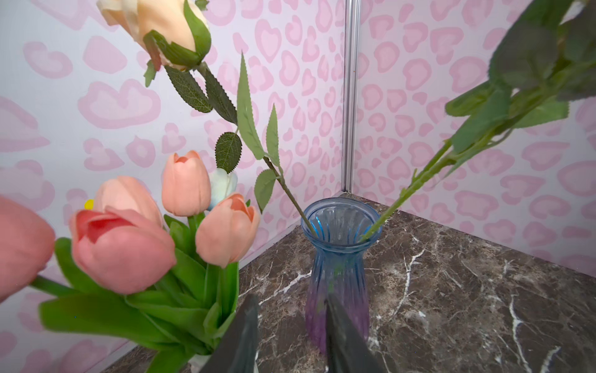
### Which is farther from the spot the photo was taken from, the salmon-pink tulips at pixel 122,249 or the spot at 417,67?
the spot at 417,67

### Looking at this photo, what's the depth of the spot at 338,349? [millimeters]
It's about 71 mm away.

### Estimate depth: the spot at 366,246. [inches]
Roughly 9.1 in.

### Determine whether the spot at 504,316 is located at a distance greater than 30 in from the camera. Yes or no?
No

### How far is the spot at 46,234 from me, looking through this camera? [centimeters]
Close to 8.0 cm.

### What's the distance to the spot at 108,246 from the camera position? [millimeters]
About 86 mm.

